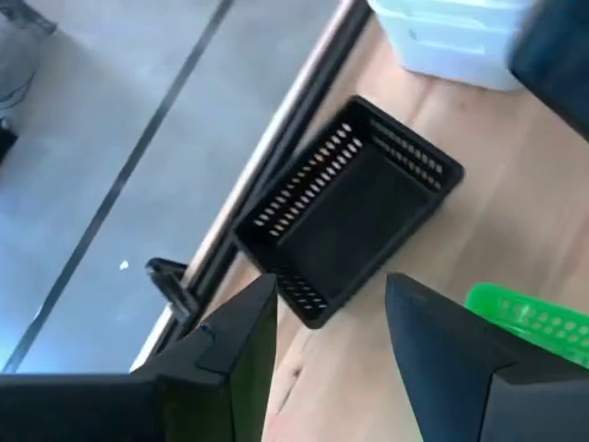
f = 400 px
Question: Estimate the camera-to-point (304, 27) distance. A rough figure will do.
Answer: 1.7 metres

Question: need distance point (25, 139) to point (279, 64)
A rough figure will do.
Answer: 1.7 metres

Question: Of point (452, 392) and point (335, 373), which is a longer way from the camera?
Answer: Point (335, 373)

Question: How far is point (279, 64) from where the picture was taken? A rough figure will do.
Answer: 1.7 metres

